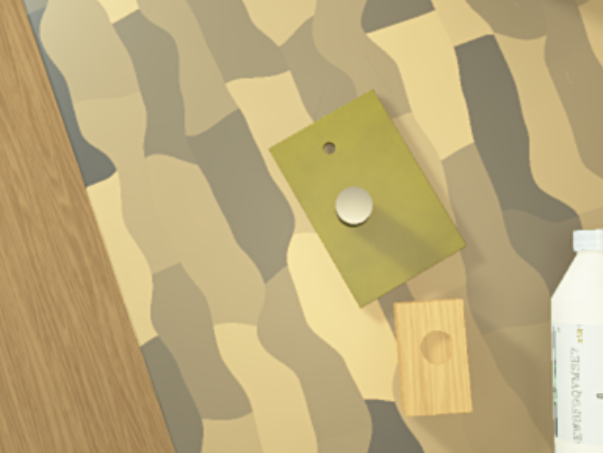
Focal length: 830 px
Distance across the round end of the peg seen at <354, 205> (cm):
2.4
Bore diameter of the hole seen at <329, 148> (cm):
0.9
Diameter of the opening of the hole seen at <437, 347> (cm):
2.2
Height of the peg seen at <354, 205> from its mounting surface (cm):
4.1
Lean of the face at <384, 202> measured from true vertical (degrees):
90
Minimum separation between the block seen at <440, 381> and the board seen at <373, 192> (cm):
0.8
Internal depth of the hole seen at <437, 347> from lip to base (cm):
0.5
